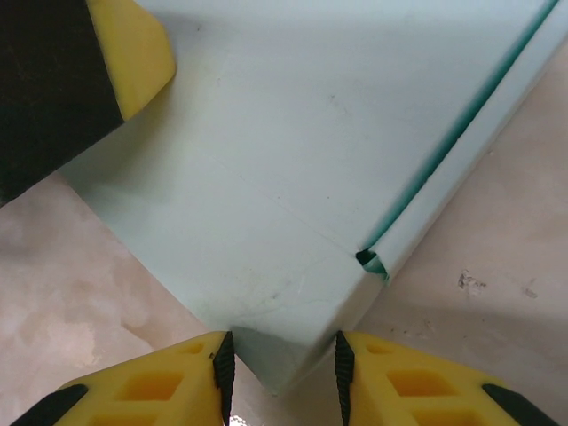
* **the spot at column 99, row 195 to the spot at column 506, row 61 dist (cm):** 13
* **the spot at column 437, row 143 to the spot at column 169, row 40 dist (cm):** 10
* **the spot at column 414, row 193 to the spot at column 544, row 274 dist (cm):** 6
